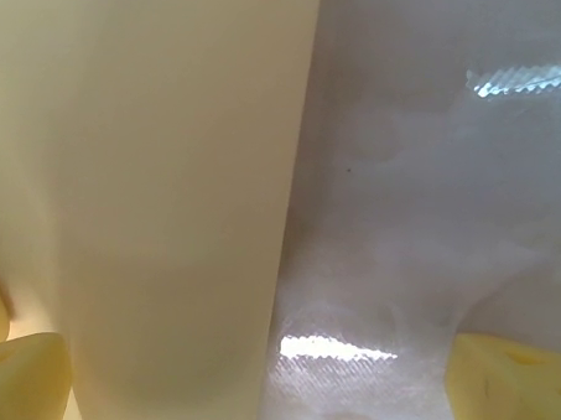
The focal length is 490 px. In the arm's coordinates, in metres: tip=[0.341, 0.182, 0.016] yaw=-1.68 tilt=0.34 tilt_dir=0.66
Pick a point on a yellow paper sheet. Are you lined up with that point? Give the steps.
Yellow paper sheet: at (123, 17)
Spot straight below the gripper: (267, 338)
Offset right in the image ≈ -0.027 m
Offset up in the image ≈ 0.063 m
Image right, in the arm's axes = (cos(yaw), sin(yaw)) = (cos(-1.68), sin(-1.68)) = (-0.109, -0.994)
Image up, in the arm's axes = (-sin(yaw), cos(yaw)) = (0.994, -0.109)
Move = offset right × image right + offset up × image up = -0.027 × (-0.109, -0.994) + 0.063 × (0.994, -0.109) = (0.066, 0.020) m
Target = tip + move = (0.341, 0.182) + (0.066, 0.020) = (0.407, 0.202) m
Length of the move = √(0.066² + 0.020²) = 0.069 m
Lined up (within 0.02 m)? 0.069 ≥ 0.02, so no
